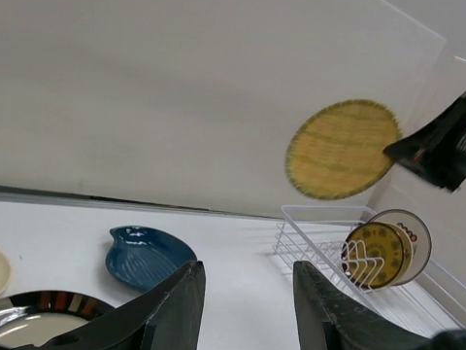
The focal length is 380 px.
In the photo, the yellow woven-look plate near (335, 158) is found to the right of the gripper.
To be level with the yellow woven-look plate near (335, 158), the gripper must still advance 34cm.
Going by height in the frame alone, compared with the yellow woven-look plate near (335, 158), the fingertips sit lower.
